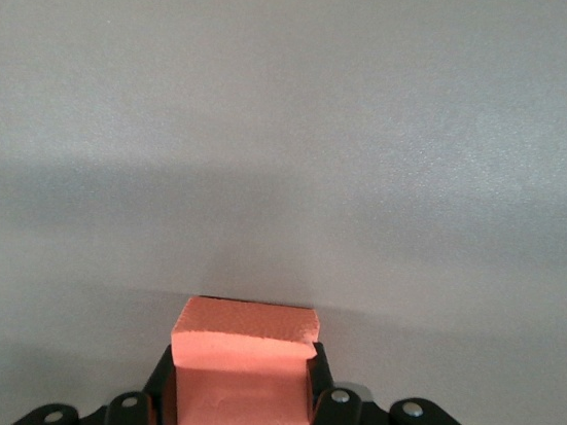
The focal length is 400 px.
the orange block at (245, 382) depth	14.5 cm
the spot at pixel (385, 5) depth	18.1 cm
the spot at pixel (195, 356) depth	14.4 cm
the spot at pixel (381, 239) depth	19.0 cm
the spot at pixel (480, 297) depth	19.1 cm
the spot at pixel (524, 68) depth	18.1 cm
